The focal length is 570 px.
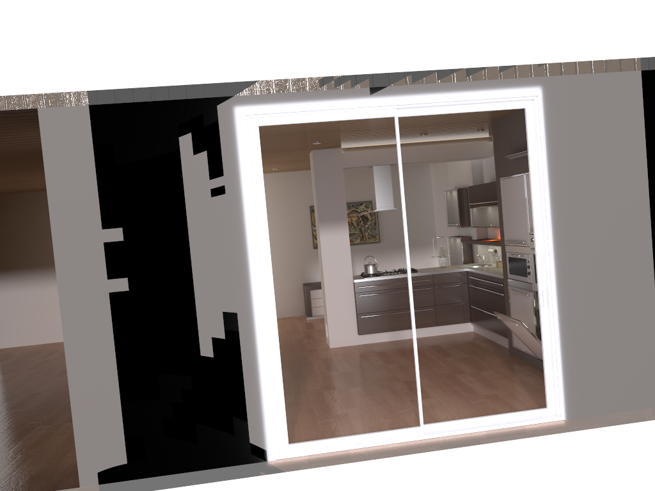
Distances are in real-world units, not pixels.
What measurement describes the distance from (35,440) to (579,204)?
5.11m

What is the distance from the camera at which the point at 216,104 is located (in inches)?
161

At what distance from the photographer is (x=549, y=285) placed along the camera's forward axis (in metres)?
4.46

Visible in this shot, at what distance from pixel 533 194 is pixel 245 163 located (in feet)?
7.37

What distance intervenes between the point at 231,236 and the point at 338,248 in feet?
12.1

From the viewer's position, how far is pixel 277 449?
423 cm

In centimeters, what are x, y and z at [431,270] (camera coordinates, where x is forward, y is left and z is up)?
(806, -148, -35)

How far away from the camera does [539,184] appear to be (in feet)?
14.6

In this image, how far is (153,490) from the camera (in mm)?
4125

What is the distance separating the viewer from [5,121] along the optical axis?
4268 mm

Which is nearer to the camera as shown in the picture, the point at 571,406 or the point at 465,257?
the point at 571,406

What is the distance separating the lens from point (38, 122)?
14.4 feet

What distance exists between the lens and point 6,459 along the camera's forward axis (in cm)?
473

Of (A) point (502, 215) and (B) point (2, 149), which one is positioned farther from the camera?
(A) point (502, 215)

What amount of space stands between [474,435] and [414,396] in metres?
1.04

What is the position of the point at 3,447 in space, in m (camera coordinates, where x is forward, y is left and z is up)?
(5.03, 2.87, -1.79)

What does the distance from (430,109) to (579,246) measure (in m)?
1.60

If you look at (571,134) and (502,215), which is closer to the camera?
(571,134)

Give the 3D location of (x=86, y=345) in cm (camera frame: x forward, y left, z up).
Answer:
(403, 172, -71)

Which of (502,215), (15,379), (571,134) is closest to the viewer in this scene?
(571,134)

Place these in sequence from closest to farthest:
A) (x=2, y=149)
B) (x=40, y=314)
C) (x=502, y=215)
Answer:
(x=2, y=149) → (x=502, y=215) → (x=40, y=314)

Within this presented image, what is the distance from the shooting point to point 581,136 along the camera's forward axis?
14.5ft

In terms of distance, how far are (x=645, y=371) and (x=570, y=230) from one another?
1.31 meters
